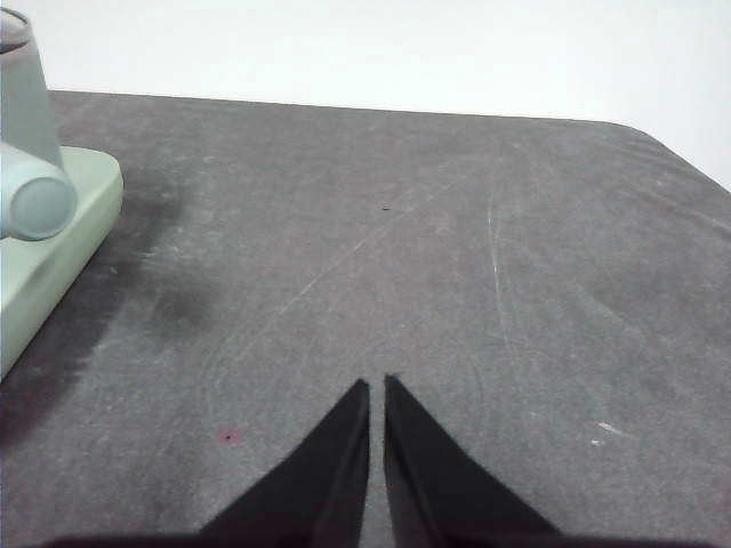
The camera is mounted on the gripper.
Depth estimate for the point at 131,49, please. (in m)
0.63 meters
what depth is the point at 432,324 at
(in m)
0.33 meters
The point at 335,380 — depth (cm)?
28 centimeters
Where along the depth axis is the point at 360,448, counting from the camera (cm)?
10 centimeters
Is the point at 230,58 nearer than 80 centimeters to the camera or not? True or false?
True
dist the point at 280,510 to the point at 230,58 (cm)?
66 centimeters
